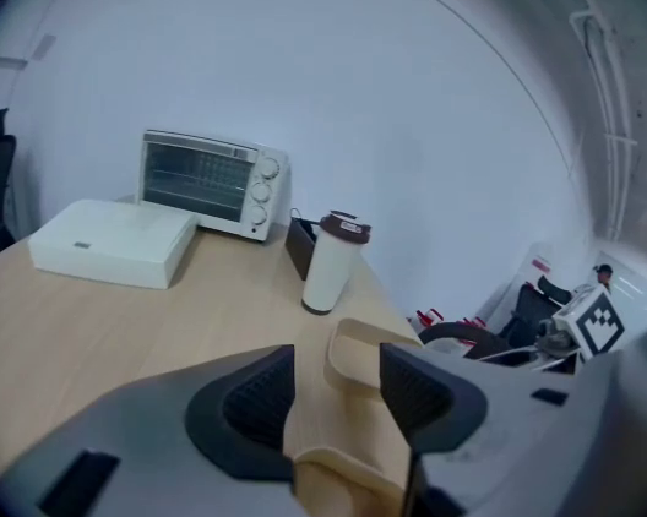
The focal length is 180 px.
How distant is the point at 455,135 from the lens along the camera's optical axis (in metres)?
0.658

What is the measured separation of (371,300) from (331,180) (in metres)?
0.505

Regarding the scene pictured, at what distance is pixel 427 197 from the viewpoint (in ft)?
2.595

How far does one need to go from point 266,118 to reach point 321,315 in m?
0.700

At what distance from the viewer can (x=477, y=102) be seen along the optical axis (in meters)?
0.578

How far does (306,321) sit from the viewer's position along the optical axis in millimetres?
330

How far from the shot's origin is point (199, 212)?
17.92 inches

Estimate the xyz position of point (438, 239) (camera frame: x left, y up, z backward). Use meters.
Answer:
(-0.629, 0.102, -0.906)

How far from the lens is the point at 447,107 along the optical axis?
595 mm

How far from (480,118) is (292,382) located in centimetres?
126.7

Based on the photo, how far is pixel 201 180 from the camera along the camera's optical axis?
42.3cm

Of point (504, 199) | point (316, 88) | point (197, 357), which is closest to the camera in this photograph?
point (197, 357)

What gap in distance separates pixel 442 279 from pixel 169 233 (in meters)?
1.315

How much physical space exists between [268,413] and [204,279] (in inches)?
13.18

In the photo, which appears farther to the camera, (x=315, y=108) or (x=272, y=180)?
(x=315, y=108)

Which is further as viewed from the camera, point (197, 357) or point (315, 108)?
point (315, 108)

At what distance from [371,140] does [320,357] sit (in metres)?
0.766

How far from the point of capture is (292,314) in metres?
0.336

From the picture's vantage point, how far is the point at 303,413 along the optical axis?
0.185m

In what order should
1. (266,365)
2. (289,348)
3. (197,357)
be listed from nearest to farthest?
(266,365)
(289,348)
(197,357)

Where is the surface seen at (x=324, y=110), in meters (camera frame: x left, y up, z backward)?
(0.005, 0.559, -0.584)

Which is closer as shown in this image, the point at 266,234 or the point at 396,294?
the point at 266,234

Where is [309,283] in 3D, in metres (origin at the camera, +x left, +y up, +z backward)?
(0.026, -0.047, -0.340)
